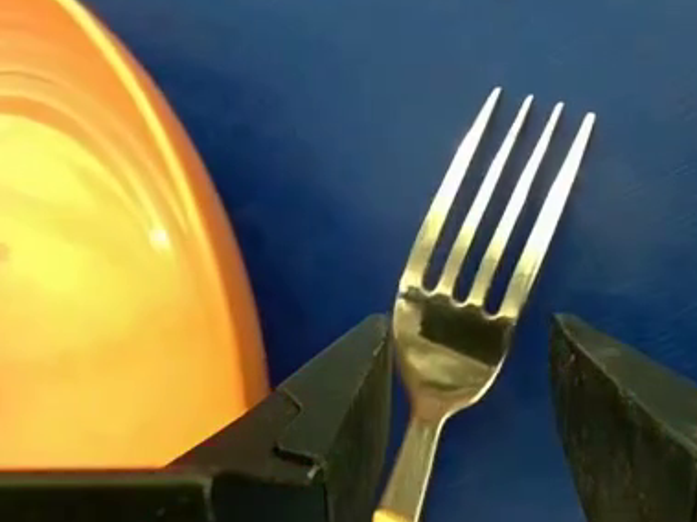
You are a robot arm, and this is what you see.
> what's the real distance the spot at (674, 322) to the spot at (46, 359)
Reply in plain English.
My estimate is 16.5 centimetres.
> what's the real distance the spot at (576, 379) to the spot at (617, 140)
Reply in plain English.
My estimate is 5.3 centimetres.
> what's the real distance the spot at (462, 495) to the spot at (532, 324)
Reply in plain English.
My estimate is 4.2 centimetres.
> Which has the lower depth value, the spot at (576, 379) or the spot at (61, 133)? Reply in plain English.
The spot at (576, 379), by the look of it.
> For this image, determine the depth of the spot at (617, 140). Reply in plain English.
Somewhere near 11.3 centimetres.
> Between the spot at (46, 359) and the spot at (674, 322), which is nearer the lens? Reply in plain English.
The spot at (674, 322) is closer.
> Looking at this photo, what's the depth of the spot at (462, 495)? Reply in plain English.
It's about 13.1 centimetres away.
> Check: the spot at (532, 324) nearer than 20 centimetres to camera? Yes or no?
Yes.
